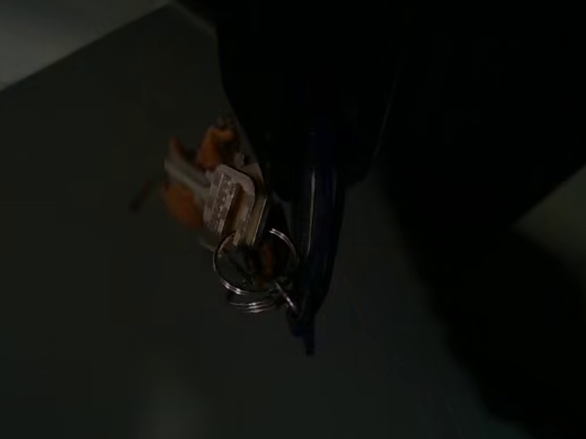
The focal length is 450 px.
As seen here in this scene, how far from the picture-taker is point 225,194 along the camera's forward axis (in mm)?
102

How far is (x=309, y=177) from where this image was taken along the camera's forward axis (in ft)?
0.252

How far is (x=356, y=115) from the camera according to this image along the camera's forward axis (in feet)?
0.239

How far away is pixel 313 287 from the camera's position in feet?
0.280

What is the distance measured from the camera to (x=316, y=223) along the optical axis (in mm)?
80

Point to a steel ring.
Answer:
(249, 271)

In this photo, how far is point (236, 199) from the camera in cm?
10.0

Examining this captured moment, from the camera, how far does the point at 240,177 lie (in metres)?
0.095
